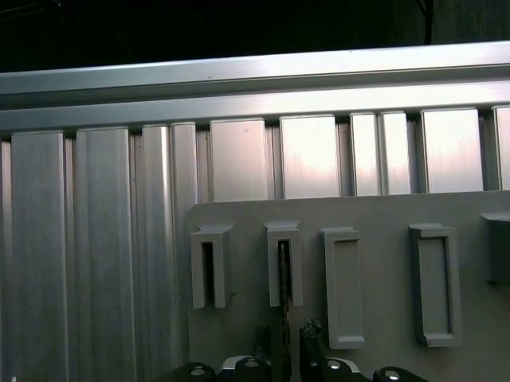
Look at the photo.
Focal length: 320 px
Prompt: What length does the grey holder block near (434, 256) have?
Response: close to 61 millimetres

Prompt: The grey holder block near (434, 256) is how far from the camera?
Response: The camera is 161 millimetres from the grey holder block near (434, 256).

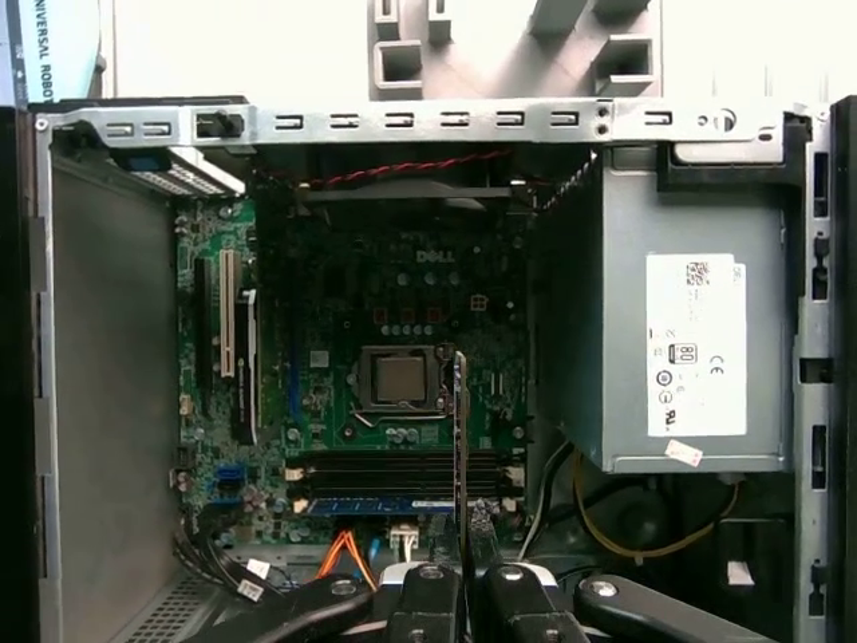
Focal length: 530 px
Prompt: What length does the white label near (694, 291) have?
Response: close to 77 millimetres

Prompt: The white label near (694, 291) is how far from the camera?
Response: The camera is 225 millimetres from the white label near (694, 291).

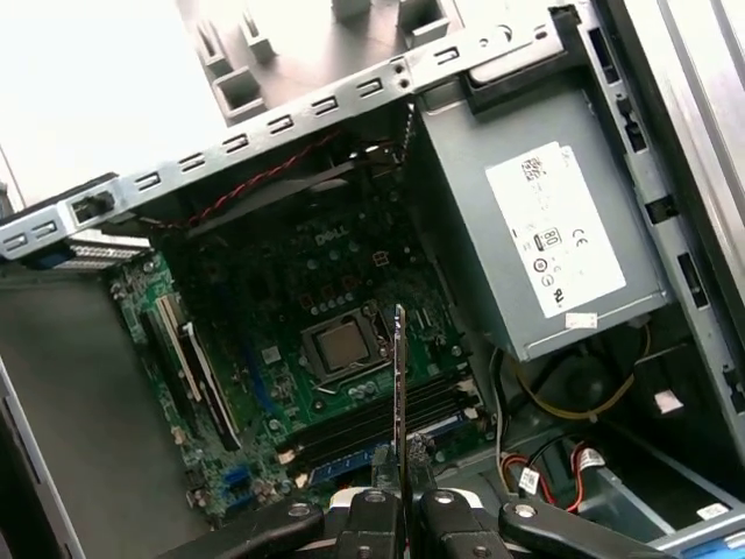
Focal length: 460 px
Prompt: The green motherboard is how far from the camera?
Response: The camera is 368 millimetres from the green motherboard.

